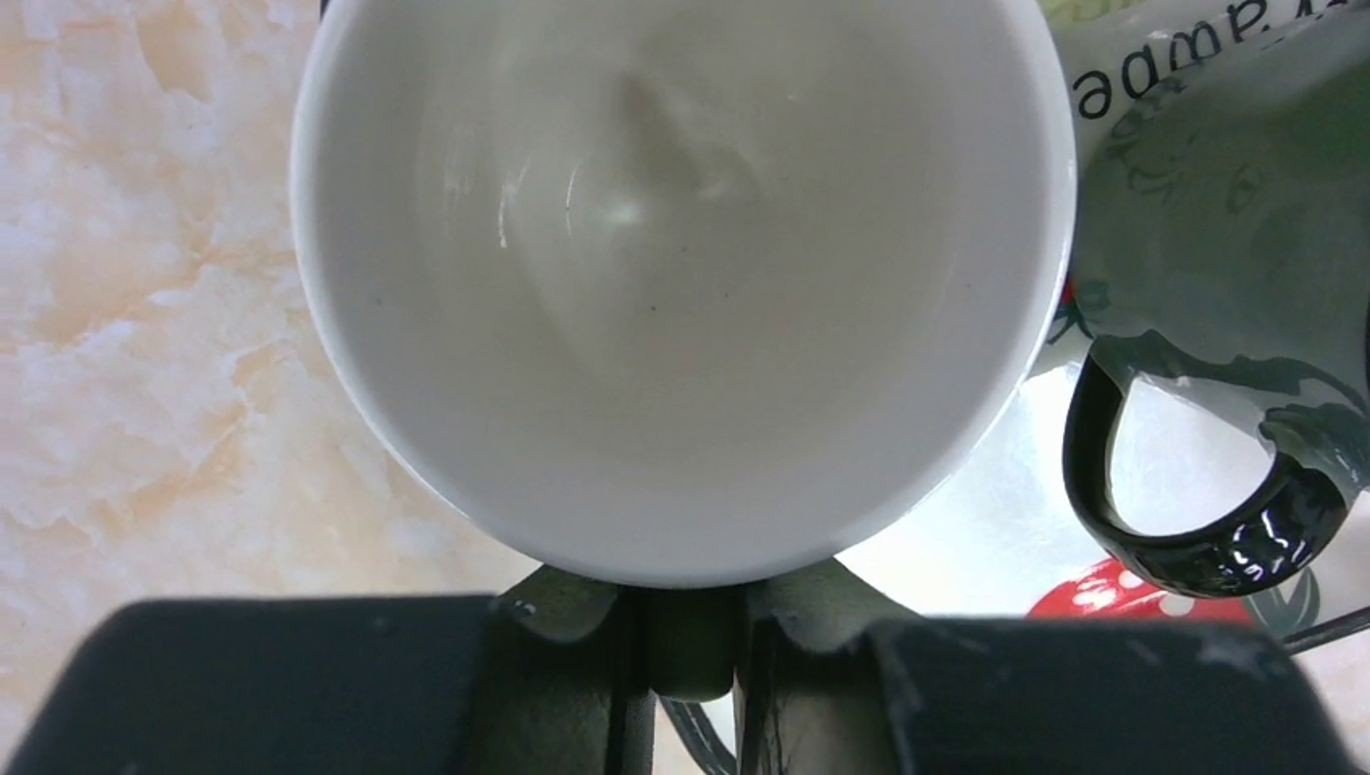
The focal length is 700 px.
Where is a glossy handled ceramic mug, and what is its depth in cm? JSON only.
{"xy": [1244, 276], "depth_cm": 11.3}
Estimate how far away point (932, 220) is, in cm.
8.8
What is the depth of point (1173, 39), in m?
0.163
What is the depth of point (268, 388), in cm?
18.5
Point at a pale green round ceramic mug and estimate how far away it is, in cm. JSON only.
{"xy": [679, 291], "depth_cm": 11.5}
